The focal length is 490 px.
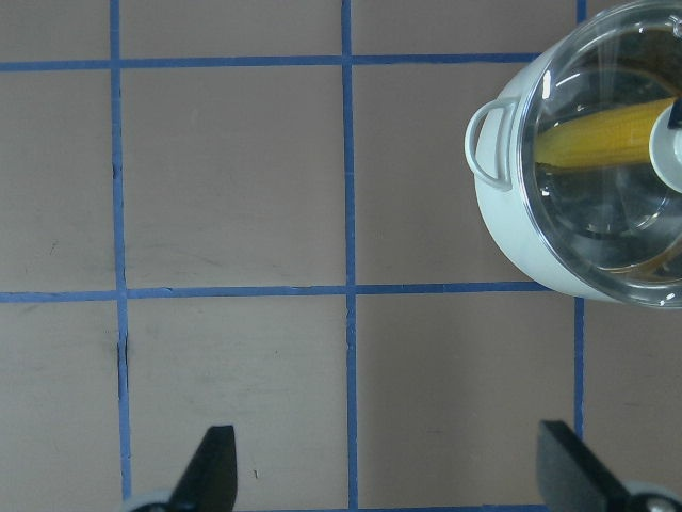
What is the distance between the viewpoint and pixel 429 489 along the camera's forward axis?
0.524 metres

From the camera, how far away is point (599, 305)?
1.704ft

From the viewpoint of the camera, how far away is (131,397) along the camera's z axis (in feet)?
1.705

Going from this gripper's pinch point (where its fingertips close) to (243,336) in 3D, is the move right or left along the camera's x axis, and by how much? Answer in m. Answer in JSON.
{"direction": "left", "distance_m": 0.119}

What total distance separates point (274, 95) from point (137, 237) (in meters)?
0.205

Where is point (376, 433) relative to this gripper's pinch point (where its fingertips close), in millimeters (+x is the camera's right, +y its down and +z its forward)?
(21, 130, 361)

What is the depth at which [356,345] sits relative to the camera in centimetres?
51.9

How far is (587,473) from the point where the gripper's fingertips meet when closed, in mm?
64

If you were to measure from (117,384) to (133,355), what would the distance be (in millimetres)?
35

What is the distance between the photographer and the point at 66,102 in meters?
0.511

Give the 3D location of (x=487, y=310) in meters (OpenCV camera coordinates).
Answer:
(0.149, 0.059, 0.519)

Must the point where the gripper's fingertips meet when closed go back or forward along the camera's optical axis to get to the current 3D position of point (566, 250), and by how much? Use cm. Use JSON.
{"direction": "forward", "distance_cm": 22.9}

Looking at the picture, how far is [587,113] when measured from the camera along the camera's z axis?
447mm

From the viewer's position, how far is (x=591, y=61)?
0.417m

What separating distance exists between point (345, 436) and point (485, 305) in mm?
202

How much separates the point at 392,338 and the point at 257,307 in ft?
0.479

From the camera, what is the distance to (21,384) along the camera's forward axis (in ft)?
1.701

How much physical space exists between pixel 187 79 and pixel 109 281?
225mm

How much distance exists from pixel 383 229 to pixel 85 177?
12.40 inches

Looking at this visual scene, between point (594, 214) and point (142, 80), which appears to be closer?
point (594, 214)

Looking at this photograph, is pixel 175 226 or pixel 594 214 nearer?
pixel 594 214

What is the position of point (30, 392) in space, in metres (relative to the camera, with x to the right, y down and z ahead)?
(-0.333, 0.145, 0.519)

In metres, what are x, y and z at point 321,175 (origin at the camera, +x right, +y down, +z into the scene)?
(-0.026, -0.083, 0.514)

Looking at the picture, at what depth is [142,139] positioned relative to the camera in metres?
0.513
